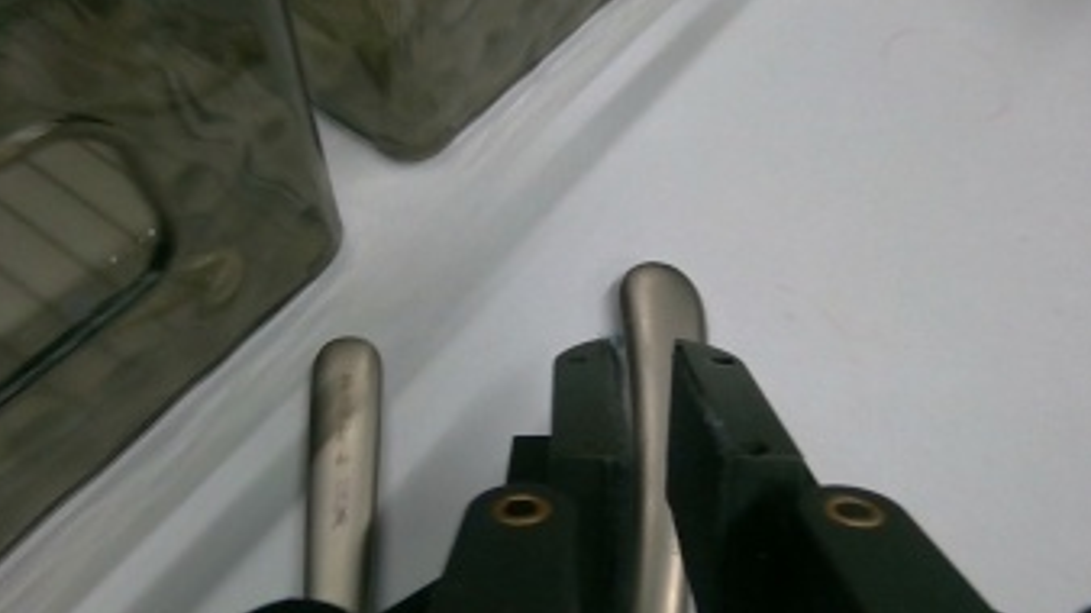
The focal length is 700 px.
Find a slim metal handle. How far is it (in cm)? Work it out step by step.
Position in the image: (346, 391)
Edge pixels: (312, 476), (376, 478)
Size in pixels = sqrt((376 - 312)^2 + (478 - 476)^2) = 64 px
Physical size: about 1.1 cm
Distance = focal length * physical size / size in pixels = 700 * 1.1 / 64 = 12.0 cm
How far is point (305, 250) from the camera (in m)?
0.139
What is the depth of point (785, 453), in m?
0.075
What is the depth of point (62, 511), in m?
0.120
